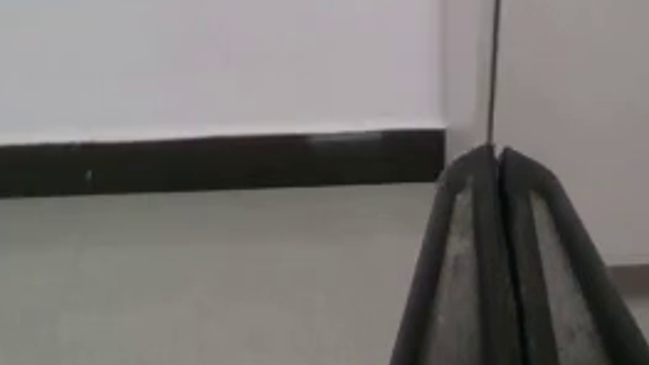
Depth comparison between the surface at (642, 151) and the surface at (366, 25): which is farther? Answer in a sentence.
Ranking the surface at (642, 151) and the surface at (366, 25) by depth, the farther comes out as the surface at (366, 25).
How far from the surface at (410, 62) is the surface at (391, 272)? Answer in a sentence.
The segment joining the surface at (391, 272) and the surface at (410, 62) has a length of 0.233m.
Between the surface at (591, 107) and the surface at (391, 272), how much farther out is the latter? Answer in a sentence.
Along the viewing axis, the surface at (391, 272) lies beyond the surface at (591, 107) by 0.306m.
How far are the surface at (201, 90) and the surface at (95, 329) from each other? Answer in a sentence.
The distance from the surface at (201, 90) to the surface at (95, 329) is 0.280m.
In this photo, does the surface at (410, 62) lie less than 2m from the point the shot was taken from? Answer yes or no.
yes
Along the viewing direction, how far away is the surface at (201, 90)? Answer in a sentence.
The camera depth at the surface at (201, 90) is 0.918m.
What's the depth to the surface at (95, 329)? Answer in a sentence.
In camera coordinates, the surface at (95, 329) has a depth of 0.866m.
